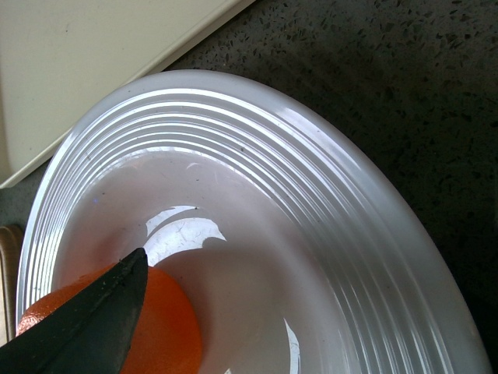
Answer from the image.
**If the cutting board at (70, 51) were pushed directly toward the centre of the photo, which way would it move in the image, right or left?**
right

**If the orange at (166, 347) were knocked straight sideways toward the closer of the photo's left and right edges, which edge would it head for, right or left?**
left

